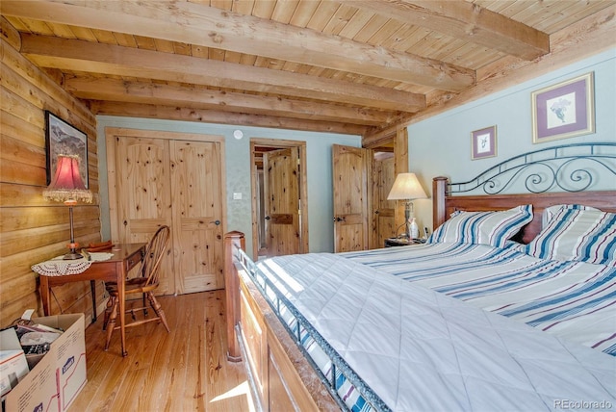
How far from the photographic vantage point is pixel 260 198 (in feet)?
21.7

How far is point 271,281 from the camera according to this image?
136 centimetres

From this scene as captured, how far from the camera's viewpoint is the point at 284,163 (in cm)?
455

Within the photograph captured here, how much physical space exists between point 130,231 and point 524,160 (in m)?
4.18

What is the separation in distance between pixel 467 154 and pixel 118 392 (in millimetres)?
3438

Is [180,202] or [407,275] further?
[180,202]

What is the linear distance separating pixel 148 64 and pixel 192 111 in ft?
4.14

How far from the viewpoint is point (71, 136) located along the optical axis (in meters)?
2.43

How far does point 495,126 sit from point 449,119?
0.54 m

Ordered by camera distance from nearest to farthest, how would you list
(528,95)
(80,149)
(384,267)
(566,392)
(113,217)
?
(566,392) → (384,267) → (528,95) → (80,149) → (113,217)

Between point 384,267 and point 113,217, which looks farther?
point 113,217

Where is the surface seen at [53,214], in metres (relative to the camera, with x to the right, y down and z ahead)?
(-2.01, 0.06, 2.10)

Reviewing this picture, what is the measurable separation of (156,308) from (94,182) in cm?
171

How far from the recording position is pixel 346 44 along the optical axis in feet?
6.58

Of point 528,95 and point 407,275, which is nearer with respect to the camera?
point 407,275

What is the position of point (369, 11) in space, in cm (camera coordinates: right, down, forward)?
(36, -116, 158)

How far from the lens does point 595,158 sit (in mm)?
1831

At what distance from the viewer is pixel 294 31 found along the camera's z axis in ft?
6.06

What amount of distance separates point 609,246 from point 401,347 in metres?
1.54

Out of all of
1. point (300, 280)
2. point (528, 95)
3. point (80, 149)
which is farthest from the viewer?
point (80, 149)

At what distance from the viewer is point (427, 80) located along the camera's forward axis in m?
2.42

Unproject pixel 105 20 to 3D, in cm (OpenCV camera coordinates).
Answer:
(-117, -107, 154)

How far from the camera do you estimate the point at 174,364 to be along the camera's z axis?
1.90m
